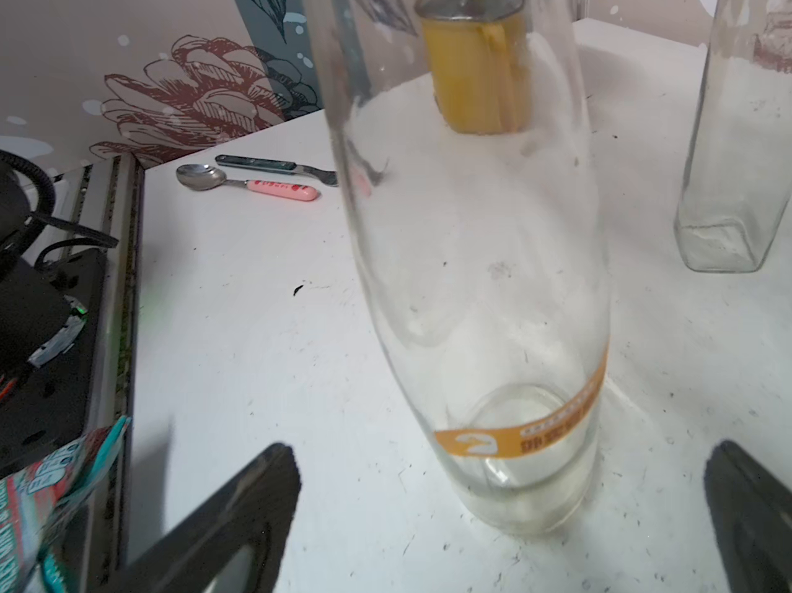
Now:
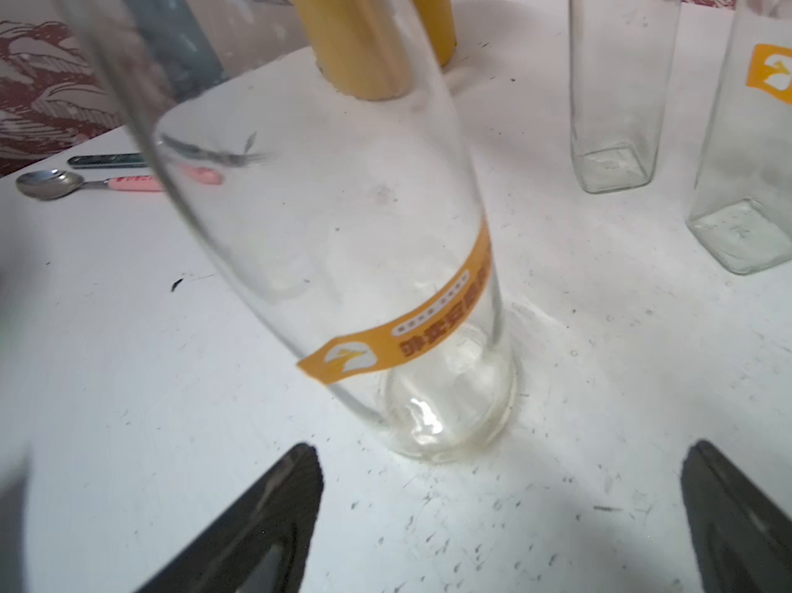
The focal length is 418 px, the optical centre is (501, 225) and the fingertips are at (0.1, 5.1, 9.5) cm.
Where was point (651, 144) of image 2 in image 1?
[766, 231]
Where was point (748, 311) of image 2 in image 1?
out of view
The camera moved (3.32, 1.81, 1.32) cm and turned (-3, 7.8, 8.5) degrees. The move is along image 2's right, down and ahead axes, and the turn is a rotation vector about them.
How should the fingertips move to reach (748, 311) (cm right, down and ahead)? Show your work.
Match in image 1: out of view, so can't triangulate
Depth ≈ 22.7 cm
Right of the camera ≈ 13.4 cm
Down from the camera ≈ 4.4 cm
From the fingertips = (right, down, depth) - fingertips = (13.4, 4.4, 22.7) - (0.1, 5.1, 9.5) = (13.3, -0.7, 13.2) cm
If I closed now, would that point be between the fingertips? no
